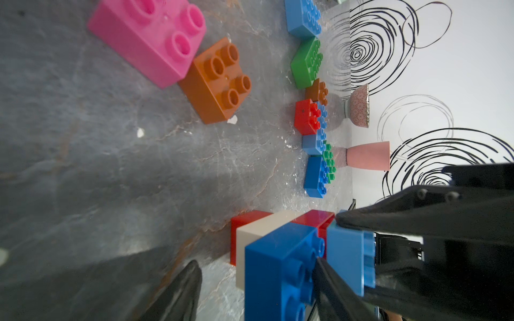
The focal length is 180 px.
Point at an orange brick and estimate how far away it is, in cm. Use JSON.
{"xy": [215, 85], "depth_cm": 9.2}
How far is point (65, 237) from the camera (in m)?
0.061
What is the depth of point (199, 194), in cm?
10.7
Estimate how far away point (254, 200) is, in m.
0.153
